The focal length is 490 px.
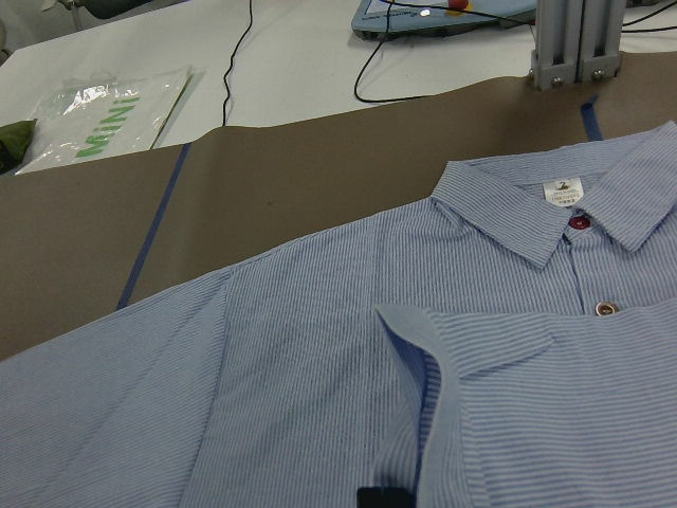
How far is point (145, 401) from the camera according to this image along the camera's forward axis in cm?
35.2

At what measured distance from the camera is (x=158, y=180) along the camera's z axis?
52.3 centimetres

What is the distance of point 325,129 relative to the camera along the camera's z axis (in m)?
0.495

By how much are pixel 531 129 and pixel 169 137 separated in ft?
1.857

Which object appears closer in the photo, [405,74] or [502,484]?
[502,484]

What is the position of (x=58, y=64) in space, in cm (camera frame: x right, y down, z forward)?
(-63.6, -42.7, 110.3)

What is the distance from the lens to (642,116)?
38.6 cm

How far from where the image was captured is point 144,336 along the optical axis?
392mm

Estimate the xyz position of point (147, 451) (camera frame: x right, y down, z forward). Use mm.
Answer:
(-128, 133, 326)

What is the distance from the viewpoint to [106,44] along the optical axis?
109.6cm

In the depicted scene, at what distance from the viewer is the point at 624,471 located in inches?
9.62

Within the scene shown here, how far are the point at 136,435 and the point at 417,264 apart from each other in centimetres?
23.0

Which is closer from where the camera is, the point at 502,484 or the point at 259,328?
the point at 502,484

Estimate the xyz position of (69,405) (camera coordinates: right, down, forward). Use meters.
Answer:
(-0.204, 0.116, 0.369)

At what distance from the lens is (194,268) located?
424 mm

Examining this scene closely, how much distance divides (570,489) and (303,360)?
0.572ft

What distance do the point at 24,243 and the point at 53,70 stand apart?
0.760 metres

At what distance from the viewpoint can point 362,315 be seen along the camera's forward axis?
0.343 m

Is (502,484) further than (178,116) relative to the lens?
No

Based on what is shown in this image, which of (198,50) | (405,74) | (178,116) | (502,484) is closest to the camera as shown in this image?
(502,484)

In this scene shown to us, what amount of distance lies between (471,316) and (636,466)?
117 mm

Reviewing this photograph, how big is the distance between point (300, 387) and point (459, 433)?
115mm

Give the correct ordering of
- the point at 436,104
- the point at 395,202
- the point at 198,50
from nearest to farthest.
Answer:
the point at 395,202 → the point at 436,104 → the point at 198,50
